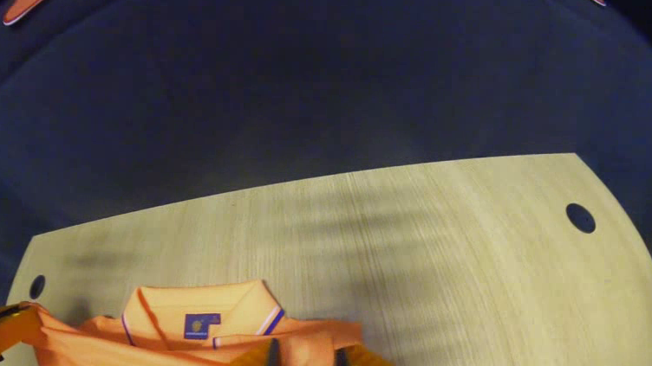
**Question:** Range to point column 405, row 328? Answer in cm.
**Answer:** 18.6

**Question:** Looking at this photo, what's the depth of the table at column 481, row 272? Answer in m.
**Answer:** 0.218

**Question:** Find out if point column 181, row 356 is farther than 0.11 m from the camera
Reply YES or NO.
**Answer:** YES

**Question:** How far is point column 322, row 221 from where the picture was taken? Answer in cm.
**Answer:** 29.1

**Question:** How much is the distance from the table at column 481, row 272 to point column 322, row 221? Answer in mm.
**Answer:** 174

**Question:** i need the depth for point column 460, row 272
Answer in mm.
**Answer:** 222

